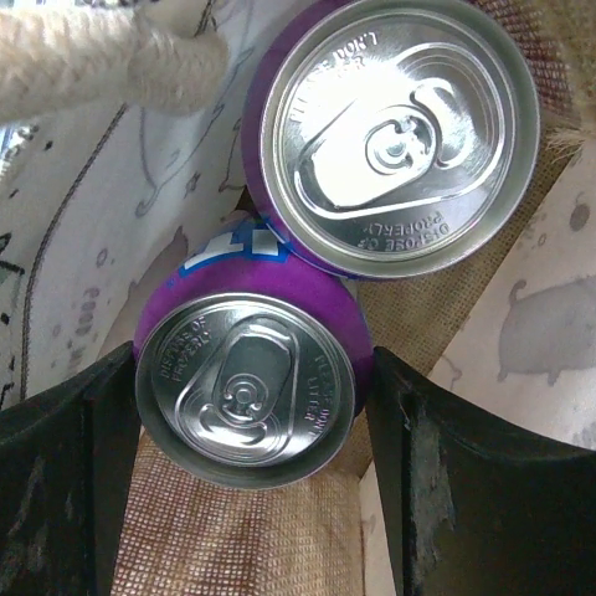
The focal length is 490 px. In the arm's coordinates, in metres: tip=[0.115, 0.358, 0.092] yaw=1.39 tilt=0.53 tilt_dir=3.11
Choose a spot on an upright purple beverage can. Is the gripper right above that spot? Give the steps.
Upright purple beverage can: pixel (250, 389)
Where the gripper would land: (267, 349)
Offset right in the picture ≈ 0.000 m
Offset up in the picture ≈ 0.006 m (measured parallel to the ground, though from here the point appears below the landing spot)
Picture right, in the arm's axes = (cos(yaw), sin(yaw)) = (cos(1.39), sin(1.39)) = (0.180, 0.984)
Picture up, in the arm's axes = (-sin(yaw), cos(yaw)) = (-0.984, 0.180)
Move = offset right × picture right + offset up × picture up = 0.000 × (0.180, 0.984) + 0.006 × (-0.984, 0.180) = (-0.006, 0.001) m
Target = tip + move = (0.115, 0.358) + (-0.006, 0.001) = (0.109, 0.359) m
Distance to move = √((-0.006)² + 0.001²) = 0.006 m
Lined up (within 0.02 m)? 0.006 < 0.02, so yes
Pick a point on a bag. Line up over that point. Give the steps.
Bag: pixel (245, 535)
Where the gripper would land: (267, 349)
Offset right in the picture ≈ -0.008 m
Offset up in the picture ≈ -0.078 m
Picture right, in the arm's axes = (cos(yaw), sin(yaw)) = (cos(1.39), sin(1.39)) = (0.180, 0.984)
Picture up, in the arm's axes = (-sin(yaw), cos(yaw)) = (-0.984, 0.180)
Move = offset right × picture right + offset up × picture up = -0.008 × (0.180, 0.984) + (-0.078) × (-0.984, 0.180) = (0.075, -0.022) m
Target = tip + move = (0.115, 0.358) + (0.075, -0.022) = (0.190, 0.336) m
Distance to move = √(0.075² + (-0.022)²) = 0.078 m
Lined up before the move (within 0.02 m)? 0.078 ≥ 0.02, so no
